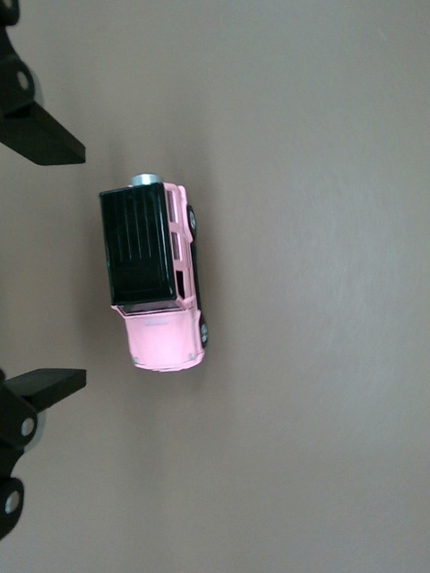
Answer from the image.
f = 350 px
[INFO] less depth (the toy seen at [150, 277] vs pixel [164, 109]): toy seen at [150, 277]
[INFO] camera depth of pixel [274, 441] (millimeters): 248
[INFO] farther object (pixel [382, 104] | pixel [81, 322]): pixel [81, 322]
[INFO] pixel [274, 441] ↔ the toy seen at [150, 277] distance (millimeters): 149
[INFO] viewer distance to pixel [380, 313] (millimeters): 231
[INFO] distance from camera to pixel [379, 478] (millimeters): 235
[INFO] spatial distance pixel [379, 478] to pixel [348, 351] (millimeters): 89
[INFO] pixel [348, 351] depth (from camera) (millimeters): 236
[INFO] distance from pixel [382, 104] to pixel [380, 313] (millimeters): 138
